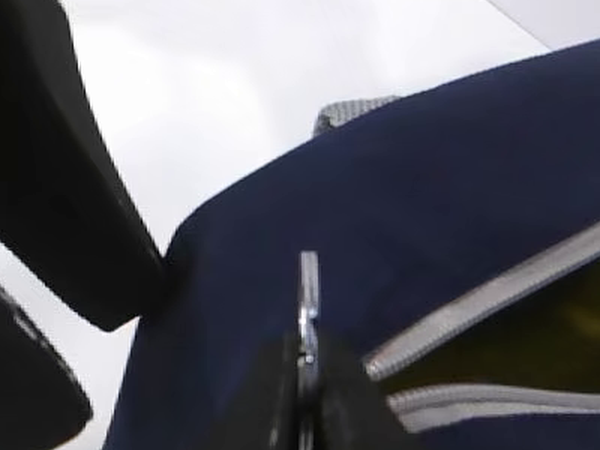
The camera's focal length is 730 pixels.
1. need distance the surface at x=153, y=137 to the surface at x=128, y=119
2.7cm
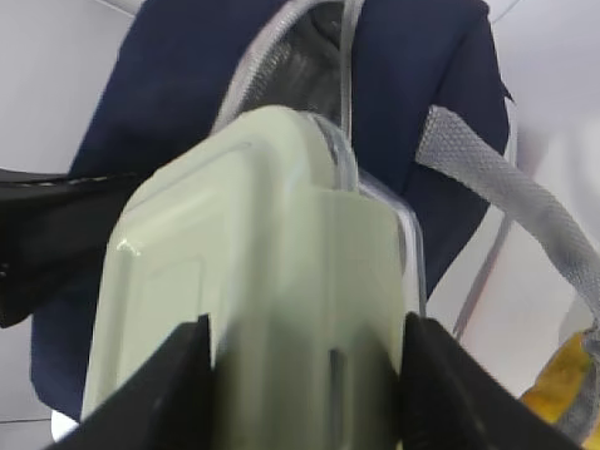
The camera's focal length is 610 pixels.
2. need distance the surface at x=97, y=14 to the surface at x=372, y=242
112.8cm
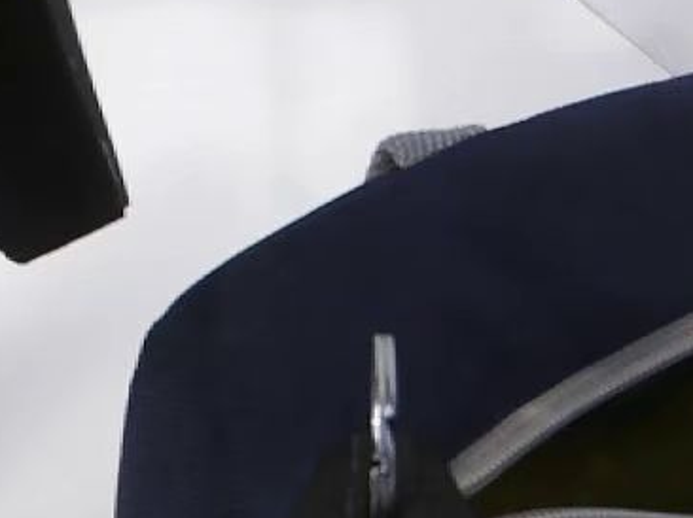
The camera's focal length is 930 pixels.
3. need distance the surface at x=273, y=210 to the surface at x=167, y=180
6.0cm
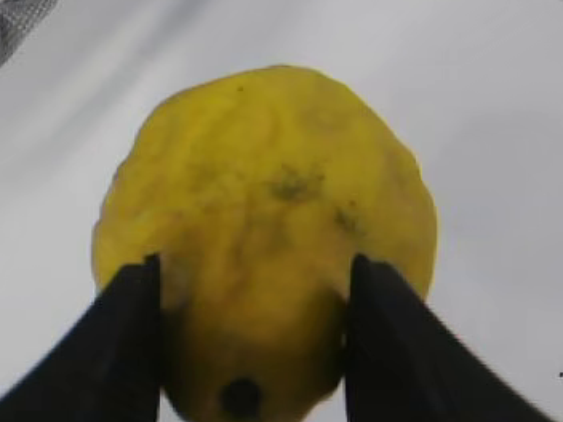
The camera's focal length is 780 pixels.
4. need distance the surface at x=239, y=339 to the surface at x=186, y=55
29.2cm
